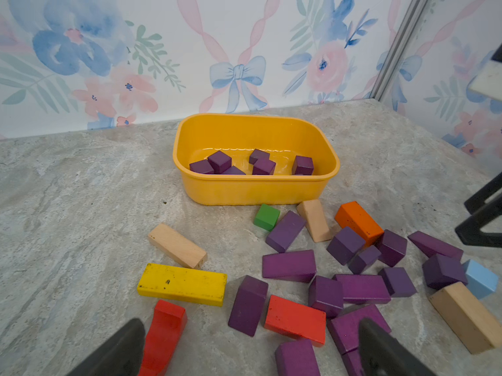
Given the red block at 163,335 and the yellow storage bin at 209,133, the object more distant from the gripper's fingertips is the yellow storage bin.
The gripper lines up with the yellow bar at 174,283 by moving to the left.
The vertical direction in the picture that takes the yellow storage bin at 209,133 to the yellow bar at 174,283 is down.
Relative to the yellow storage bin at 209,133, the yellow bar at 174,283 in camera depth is closer.
